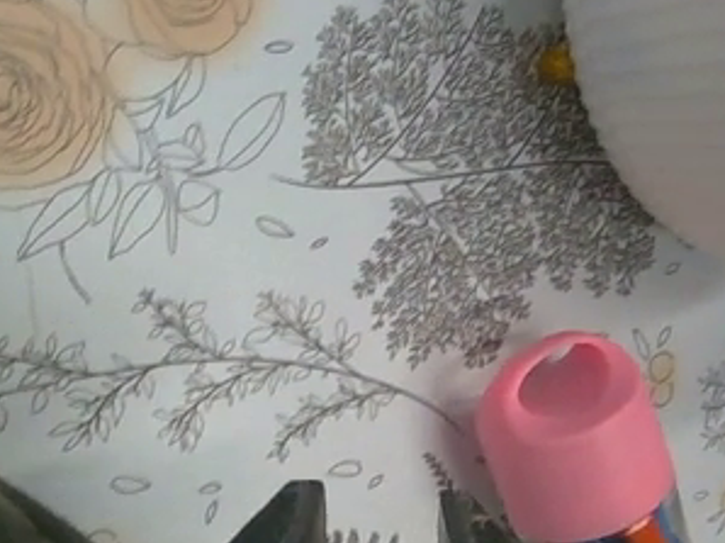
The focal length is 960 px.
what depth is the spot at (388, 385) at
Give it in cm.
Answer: 22.6 cm
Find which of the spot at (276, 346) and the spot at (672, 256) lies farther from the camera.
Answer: the spot at (672, 256)
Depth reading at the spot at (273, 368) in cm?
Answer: 21.1 cm
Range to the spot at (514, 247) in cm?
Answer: 24.2 cm
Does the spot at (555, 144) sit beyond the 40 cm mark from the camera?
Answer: no
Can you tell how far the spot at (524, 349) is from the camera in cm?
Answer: 24.6 cm
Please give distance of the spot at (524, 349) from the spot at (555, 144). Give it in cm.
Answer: 5.2 cm
